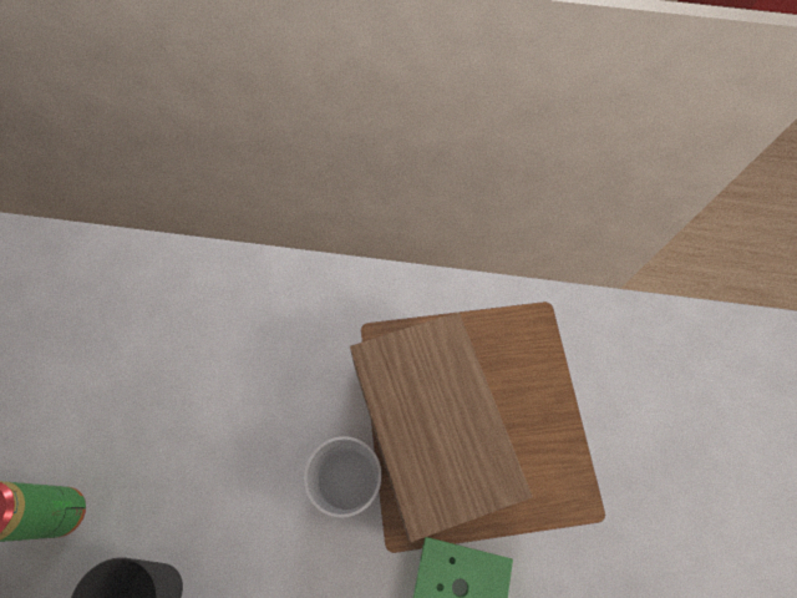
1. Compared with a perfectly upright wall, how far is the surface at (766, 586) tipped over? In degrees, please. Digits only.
90
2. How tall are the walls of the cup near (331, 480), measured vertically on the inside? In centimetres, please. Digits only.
6.3
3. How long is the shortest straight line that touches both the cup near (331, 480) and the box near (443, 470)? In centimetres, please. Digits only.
0.6
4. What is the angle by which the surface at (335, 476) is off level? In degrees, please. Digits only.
0
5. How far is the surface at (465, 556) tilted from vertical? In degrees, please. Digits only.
90
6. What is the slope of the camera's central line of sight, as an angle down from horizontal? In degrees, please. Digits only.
68
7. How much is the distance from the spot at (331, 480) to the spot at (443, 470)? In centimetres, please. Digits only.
14.7
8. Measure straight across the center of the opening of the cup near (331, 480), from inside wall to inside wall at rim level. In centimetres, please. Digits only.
7.4
